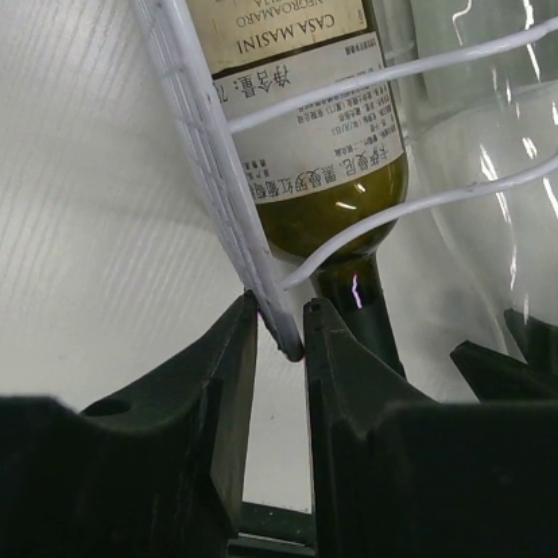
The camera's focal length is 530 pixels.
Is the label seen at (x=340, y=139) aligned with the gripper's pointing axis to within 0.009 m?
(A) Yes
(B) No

B

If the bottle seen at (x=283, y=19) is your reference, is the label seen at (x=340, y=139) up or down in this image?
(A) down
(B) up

A

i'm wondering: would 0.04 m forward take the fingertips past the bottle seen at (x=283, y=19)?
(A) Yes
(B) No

B

